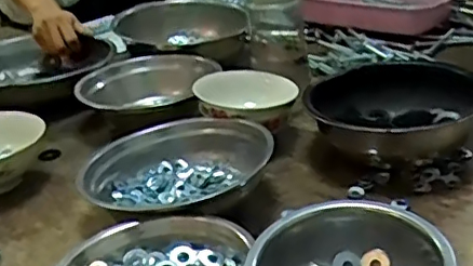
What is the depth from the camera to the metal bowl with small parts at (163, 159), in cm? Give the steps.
Edges: (85, 165), (265, 165)
Actual span across the line of sight ~ 21.6 cm
Span in the image = 265 - 85 = 180 px
Focal length ~ 610 px
Depth = focal length * actual span / span in the image = 610 * 21.6 / 180 = 73.2 cm
